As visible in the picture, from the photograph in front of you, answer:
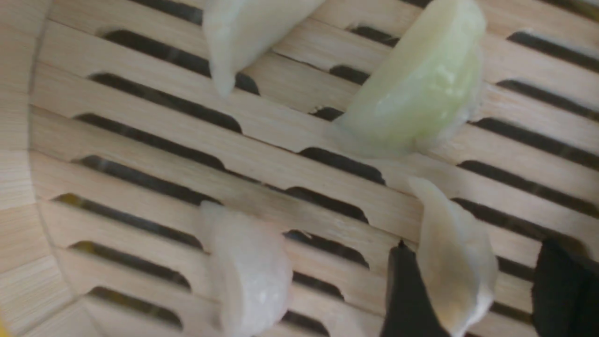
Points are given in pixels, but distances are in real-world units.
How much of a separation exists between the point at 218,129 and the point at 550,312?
106 millimetres

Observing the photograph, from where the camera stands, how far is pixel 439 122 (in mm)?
123

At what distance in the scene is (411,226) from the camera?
139 mm

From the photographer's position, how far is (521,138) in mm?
137

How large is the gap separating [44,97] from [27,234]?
4.4cm

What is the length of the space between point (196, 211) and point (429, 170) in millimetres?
78

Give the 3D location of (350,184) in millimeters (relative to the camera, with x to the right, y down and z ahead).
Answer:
(14, 2, 140)

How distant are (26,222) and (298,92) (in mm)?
95

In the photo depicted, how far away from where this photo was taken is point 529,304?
0.140 metres

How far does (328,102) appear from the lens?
0.451ft

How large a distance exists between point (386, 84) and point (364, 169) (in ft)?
0.099

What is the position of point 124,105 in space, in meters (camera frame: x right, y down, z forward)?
(-0.060, -0.023, 0.139)

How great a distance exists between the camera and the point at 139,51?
13.7 centimetres

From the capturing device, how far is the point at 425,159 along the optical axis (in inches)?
5.43

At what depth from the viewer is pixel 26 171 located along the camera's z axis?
0.449 feet

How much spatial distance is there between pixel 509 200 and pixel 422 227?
0.105 ft

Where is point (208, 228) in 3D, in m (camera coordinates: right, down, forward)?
(-0.032, 0.017, 0.136)

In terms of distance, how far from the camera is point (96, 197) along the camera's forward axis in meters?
0.141
